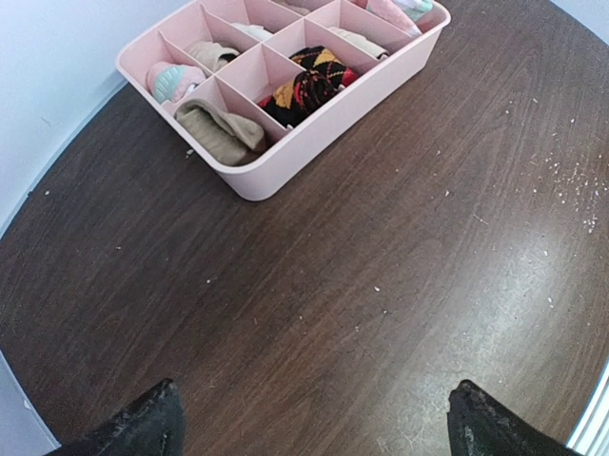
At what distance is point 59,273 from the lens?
28.6 cm

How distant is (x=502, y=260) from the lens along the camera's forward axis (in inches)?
11.12

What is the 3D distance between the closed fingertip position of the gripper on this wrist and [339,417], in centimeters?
18.8

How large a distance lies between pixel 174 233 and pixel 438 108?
0.32m

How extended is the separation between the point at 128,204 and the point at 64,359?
0.19 m

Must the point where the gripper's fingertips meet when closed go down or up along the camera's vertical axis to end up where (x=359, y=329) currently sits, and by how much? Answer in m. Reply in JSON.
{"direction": "down", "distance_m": 0.026}

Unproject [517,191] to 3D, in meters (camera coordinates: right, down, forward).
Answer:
(0.225, -0.051, 0.303)

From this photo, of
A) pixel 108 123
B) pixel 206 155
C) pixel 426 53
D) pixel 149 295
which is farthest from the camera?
pixel 108 123

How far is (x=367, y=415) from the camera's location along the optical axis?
24.8 centimetres

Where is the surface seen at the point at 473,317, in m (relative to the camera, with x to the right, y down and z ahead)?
(0.150, 0.075, 0.269)

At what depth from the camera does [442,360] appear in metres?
0.26

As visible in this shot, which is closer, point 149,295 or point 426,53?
point 149,295

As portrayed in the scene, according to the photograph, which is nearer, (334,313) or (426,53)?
(334,313)

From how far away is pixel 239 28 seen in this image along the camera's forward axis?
0.936 ft

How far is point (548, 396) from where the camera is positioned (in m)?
0.24

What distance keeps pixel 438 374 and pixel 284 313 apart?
0.15 metres

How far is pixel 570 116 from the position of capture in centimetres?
33.5

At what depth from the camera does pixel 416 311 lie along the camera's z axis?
0.894 ft

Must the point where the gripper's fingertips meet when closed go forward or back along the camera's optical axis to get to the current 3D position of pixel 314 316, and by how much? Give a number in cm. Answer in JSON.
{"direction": "forward", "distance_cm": 18.0}

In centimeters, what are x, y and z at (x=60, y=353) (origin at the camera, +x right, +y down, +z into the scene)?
(-27.7, 12.7, 26.1)

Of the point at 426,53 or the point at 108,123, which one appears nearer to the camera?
the point at 426,53

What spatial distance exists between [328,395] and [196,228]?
197 millimetres

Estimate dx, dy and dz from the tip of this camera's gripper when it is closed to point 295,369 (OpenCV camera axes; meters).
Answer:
(-0.016, 0.060, 0.168)

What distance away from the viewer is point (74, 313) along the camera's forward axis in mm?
274

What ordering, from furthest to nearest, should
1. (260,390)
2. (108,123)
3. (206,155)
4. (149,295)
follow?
1. (108,123)
2. (149,295)
3. (260,390)
4. (206,155)

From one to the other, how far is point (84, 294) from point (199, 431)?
0.19 metres

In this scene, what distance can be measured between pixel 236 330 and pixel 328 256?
106mm
